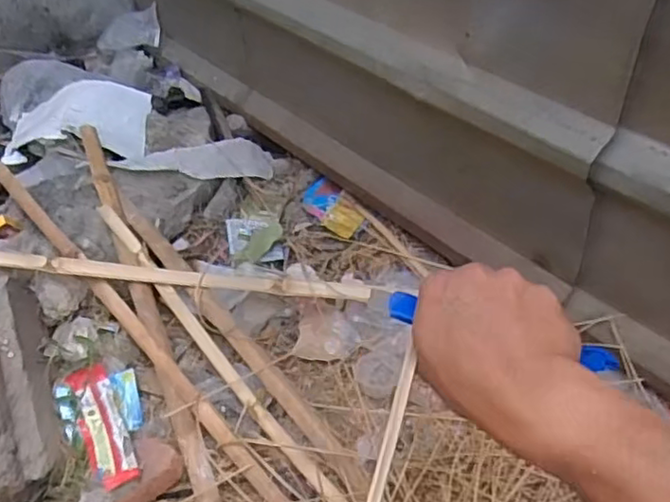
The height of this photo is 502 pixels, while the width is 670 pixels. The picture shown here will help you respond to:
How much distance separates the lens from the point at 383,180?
1.043 m

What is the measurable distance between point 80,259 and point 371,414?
0.498 meters

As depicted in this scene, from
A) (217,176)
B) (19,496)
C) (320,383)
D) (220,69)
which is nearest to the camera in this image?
(19,496)

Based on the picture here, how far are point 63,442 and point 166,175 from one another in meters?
0.497

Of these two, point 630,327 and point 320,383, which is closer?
point 630,327

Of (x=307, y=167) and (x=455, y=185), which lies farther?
(x=307, y=167)

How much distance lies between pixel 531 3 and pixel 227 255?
0.616 meters

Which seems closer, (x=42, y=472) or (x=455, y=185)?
(x=42, y=472)

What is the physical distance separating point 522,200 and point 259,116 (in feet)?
1.952

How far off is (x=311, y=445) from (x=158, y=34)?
985 millimetres

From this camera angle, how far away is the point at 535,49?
69.9cm

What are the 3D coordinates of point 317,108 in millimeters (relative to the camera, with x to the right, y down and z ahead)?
(-29, -244, 1101)

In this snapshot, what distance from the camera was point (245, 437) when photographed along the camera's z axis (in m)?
0.847

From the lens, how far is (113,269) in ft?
3.181

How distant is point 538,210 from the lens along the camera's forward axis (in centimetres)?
82.2

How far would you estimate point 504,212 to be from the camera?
87.3 centimetres

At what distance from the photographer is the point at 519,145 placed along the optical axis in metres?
0.761

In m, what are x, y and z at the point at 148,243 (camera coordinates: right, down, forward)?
(-0.295, -0.011, 1.010)

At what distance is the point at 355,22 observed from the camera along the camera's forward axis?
3.031 ft

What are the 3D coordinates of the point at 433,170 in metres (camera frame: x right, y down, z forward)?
(0.144, -0.117, 0.944)

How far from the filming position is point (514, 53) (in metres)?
0.723

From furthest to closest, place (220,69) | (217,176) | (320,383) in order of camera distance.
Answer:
(220,69), (217,176), (320,383)

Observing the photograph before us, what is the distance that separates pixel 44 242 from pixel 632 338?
0.900 m
